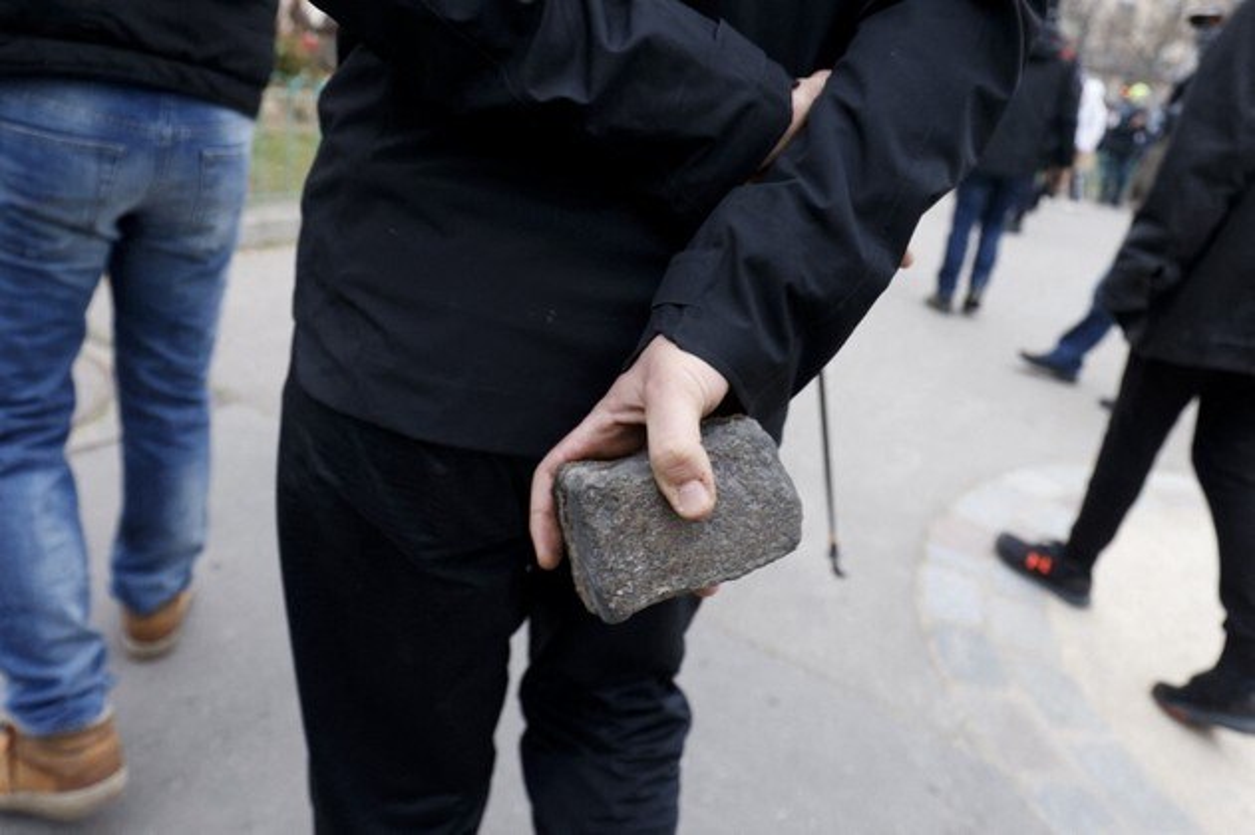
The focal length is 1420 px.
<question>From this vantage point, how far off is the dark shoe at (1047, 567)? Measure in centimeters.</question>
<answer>The camera is 383.0 cm from the dark shoe at (1047, 567).</answer>
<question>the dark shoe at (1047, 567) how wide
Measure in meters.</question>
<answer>Best guess: 0.126 m.</answer>
